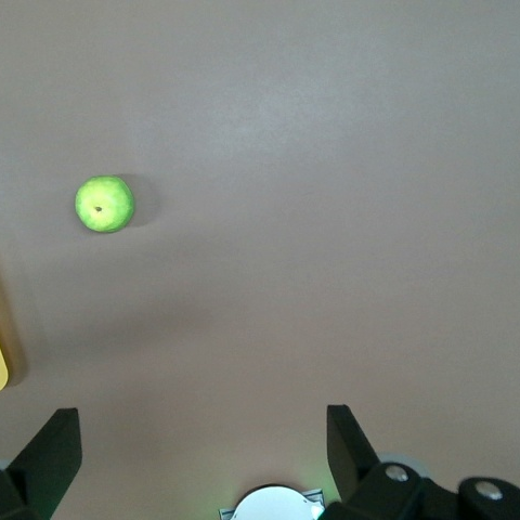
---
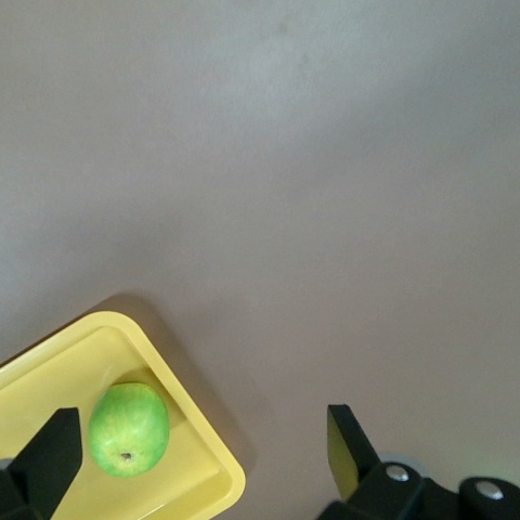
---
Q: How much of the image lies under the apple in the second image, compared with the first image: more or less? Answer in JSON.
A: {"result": "less"}
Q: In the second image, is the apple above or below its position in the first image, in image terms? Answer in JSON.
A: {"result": "below"}
